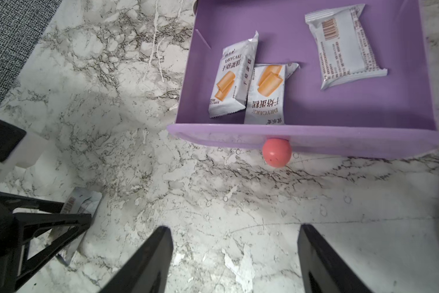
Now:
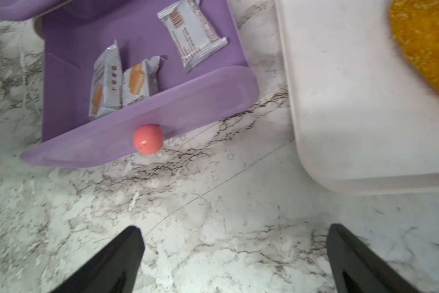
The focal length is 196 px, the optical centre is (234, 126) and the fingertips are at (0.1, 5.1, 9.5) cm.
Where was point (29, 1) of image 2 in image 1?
out of view
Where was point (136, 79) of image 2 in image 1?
[269, 81]
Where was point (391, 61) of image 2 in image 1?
out of view
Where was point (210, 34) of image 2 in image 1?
[368, 59]
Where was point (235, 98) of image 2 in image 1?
[396, 154]
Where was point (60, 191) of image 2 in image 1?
[166, 152]
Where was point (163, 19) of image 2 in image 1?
[311, 24]
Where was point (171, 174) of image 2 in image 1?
[274, 185]
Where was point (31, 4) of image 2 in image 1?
out of view
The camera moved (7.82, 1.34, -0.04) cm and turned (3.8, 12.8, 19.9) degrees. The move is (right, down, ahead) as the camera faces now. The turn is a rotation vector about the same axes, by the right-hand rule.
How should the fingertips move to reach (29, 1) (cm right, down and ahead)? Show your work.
In image 1: out of view, so can't triangulate
Depth by eye ≈ 16.4 cm
Right of the camera ≈ -17.2 cm
Down from the camera ≈ -9.8 cm
Offset = (right, down, depth) - fingertips = (-17.2, -9.8, 16.4) - (0.1, 5.1, 9.5) = (-17.3, -14.9, 6.9) cm
Between the fingers? no
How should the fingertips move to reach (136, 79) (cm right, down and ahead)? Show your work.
In image 1: (269, 81)
Lens distortion: small
Without the rotation = (269, 81) rotated by (-3.8, -12.8, -19.9) degrees = (211, 93)
Parallax in x = 211 - 136 = 75 px
Pixels from centre = 211 - 234 = -23 px
Depth = (focal length * move right - pixels from centre * move ahead) / parallax = (196 * 7.82 - (-23) * (-0.04)) / 75 = (1532.72 - 0.92) / 75 = 1531.8 / 75 = 20.4 cm
Right of the camera ≈ -10.1 cm
Down from the camera ≈ -4.6 cm
Offset = (right, down, depth) - fingertips = (-10.1, -4.6, 20.4) - (0.1, 5.1, 9.5) = (-10.2, -9.7, 10.9) cm
Between the fingers? no
